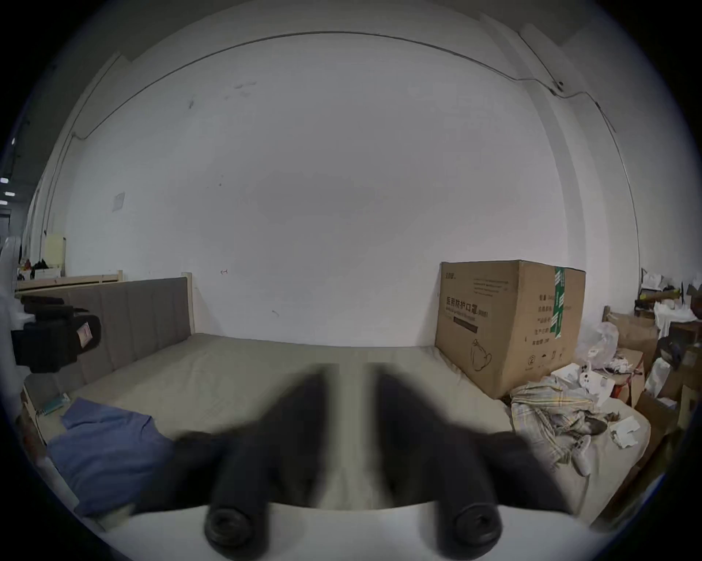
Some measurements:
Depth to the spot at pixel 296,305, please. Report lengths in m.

1.099 metres.

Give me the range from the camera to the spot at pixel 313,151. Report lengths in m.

1.043 metres.

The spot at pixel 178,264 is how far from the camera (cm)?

105.2 centimetres.

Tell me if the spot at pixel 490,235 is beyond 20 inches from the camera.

Yes.

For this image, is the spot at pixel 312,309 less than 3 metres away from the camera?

Yes.

